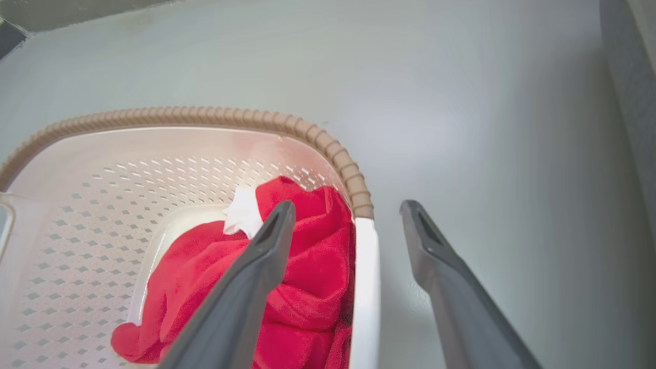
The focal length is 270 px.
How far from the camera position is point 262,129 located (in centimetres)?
19.4

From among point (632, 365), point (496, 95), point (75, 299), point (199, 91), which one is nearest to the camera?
point (632, 365)

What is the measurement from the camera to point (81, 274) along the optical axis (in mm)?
247

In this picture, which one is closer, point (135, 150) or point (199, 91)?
point (135, 150)

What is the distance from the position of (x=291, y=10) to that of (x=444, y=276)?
0.537m

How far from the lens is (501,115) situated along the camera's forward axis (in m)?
0.300

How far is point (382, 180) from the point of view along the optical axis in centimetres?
29.6

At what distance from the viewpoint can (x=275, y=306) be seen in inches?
6.00

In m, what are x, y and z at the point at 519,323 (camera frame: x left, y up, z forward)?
(-0.156, -0.113, 0.209)

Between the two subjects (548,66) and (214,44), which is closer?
(548,66)

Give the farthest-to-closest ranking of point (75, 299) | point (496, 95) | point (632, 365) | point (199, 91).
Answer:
point (199, 91) > point (496, 95) > point (75, 299) > point (632, 365)

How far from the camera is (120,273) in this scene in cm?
27.8

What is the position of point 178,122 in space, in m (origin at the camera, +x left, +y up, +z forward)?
(0.114, 0.047, 0.209)

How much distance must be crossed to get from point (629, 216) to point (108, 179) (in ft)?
1.571

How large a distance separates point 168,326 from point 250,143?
140mm

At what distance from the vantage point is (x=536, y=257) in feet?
0.746

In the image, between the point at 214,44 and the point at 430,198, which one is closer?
the point at 430,198

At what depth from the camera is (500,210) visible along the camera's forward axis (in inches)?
9.97

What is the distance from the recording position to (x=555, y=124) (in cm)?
27.9

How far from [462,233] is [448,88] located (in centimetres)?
18.9

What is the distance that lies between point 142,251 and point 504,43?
1.684 ft

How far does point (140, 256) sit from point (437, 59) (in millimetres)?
438

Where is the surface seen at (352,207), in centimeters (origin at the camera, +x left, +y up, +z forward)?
(-1.4, -1.3, 15.5)
